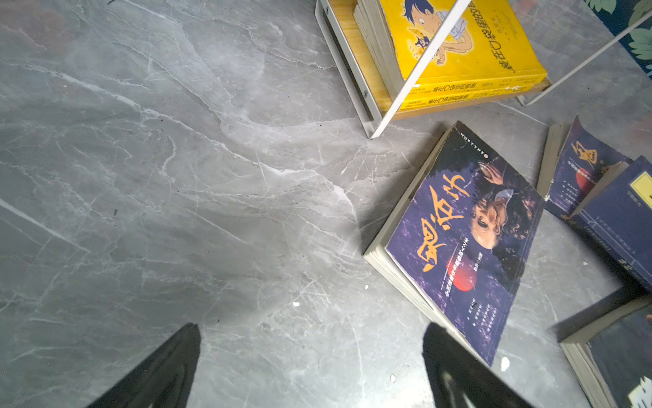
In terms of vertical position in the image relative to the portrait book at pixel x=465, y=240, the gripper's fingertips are further down.
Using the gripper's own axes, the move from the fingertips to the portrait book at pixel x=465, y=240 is 0.161 metres right, 0.047 metres down and 0.133 metres forward.
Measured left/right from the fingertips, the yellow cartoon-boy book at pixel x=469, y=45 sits 0.189 metres right.
